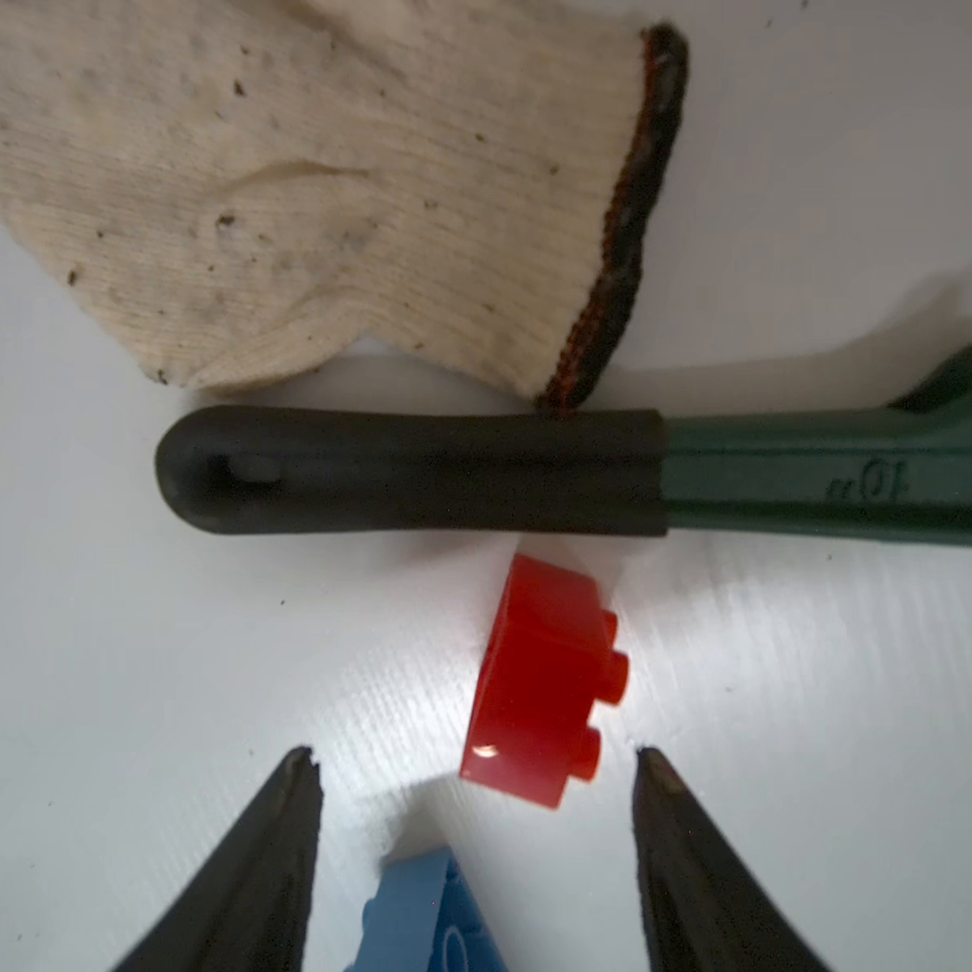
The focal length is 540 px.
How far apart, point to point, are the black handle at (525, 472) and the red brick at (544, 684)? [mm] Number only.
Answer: 36
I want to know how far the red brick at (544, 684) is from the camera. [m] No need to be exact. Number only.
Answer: 0.10
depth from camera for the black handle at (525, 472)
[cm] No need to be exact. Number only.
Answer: 10
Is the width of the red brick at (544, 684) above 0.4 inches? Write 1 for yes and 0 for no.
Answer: 1
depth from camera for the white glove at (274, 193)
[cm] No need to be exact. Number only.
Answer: 10
